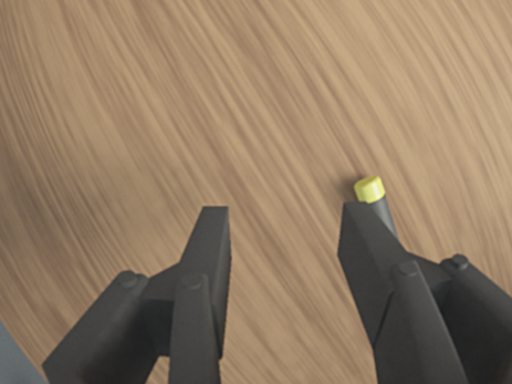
* **gripper centering move for the surface at (288, 30) (meters):** 0.010 right, 0.072 up
* **remaining TCP advance to the surface at (288, 30) (meters):** 0.100
* **the surface at (223, 2) offset left or right of the fingertips (meters):** 0.029 left
